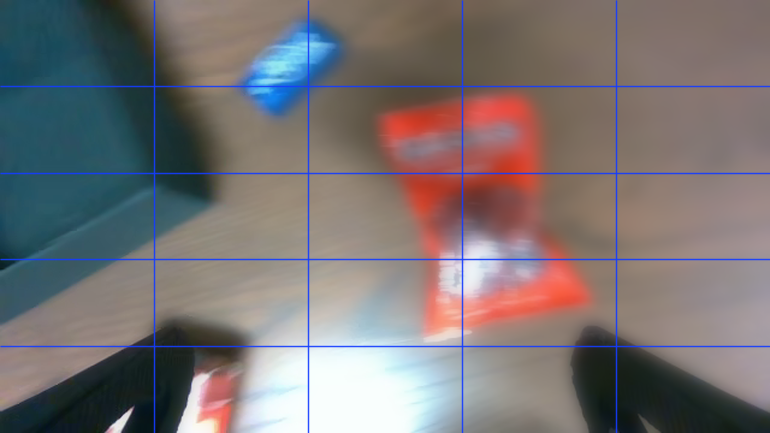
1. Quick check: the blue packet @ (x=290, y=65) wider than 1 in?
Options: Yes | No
Yes
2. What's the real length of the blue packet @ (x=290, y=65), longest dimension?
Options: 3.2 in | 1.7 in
3.2 in
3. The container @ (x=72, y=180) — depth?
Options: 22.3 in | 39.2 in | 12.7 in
12.7 in
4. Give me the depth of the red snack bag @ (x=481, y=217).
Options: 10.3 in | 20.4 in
10.3 in
